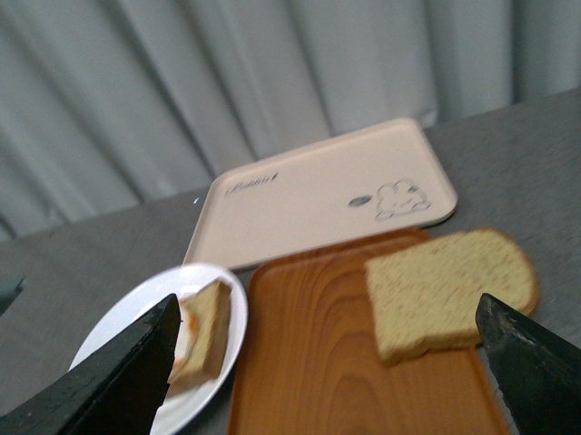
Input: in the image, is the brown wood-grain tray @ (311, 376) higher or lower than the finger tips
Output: lower
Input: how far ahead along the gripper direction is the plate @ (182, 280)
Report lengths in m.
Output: ~0.29 metres
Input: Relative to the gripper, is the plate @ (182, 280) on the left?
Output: yes
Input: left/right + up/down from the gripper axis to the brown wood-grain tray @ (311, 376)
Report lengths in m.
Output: 0.01 metres right / 0.22 metres down
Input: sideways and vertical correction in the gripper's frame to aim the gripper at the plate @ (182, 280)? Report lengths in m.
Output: 0.15 metres left / 0.23 metres down
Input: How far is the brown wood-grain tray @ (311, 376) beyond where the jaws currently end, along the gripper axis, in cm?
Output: ~14 centimetres
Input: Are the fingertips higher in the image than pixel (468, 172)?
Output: no
